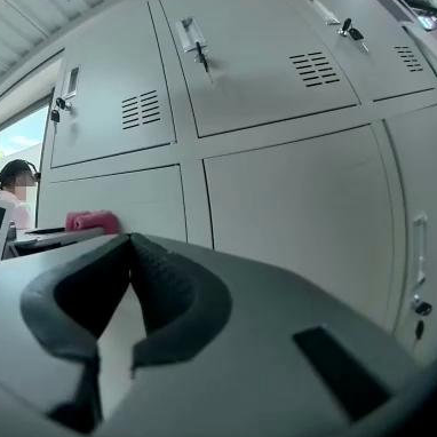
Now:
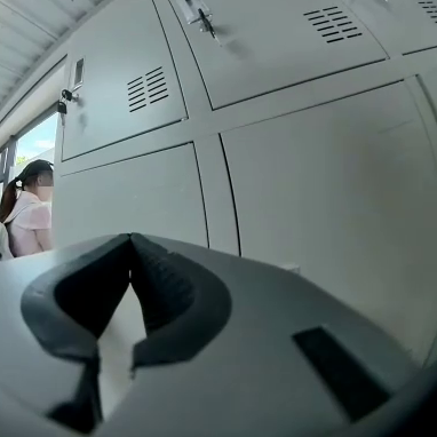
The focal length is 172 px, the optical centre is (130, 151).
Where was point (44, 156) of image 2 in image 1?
[22, 154]
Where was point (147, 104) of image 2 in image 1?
[139, 124]
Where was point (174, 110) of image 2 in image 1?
[164, 133]
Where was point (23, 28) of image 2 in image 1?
[15, 21]
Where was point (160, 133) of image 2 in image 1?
[150, 153]
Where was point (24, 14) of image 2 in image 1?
[17, 7]
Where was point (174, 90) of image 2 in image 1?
[166, 115]
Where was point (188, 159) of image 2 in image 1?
[173, 180]
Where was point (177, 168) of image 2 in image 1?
[163, 187]
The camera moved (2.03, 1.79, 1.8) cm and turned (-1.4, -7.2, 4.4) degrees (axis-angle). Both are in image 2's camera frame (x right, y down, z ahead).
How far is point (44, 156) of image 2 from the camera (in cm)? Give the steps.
Match in image 1: (22, 154)
Lens distortion: too large to triangulate
Depth by eye ≈ 193.9 cm
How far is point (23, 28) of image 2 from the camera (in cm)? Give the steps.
Match in image 1: (15, 21)
Lens distortion: too large to triangulate
Depth by eye ≈ 127.2 cm
